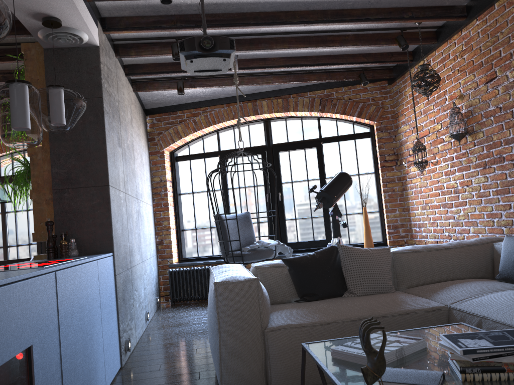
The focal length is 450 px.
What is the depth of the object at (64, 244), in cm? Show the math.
Edge pixels: (63, 232), (64, 258)
Physical size ~ 18.3 cm
Size in the image = sqrt((64 - 63)**2 + (258 - 232)**2) = 26 px
Distance = focal length * physical size / size in the image = 450 * 18.3 / 26 = 316.7 cm
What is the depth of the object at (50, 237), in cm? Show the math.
Edge pixels: (49, 219), (52, 259)
Physical size ~ 28.1 cm
Size in the image = sqrt((52 - 49)**2 + (259 - 219)**2) = 40 px
Distance = focal length * physical size / size in the image = 450 * 28.1 / 40 = 316.1 cm
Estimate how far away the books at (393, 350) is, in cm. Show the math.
Edge pixels: (331, 347), (426, 351)
Physical size ~ 36.8 cm
Size in the image = sqrt((426 - 331)**2 + (351 - 347)**2) = 95 px
Distance = focal length * physical size / size in the image = 450 * 36.8 / 95 = 174.3 cm
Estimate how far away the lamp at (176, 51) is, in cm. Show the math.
Edge pixels: (176, 39), (178, 61)
Physical size ~ 19.7 cm
Size in the image = sqrt((178 - 176)**2 + (61 - 39)**2) = 22 px
Distance = focal length * physical size / size in the image = 450 * 19.7 / 22 = 403.0 cm
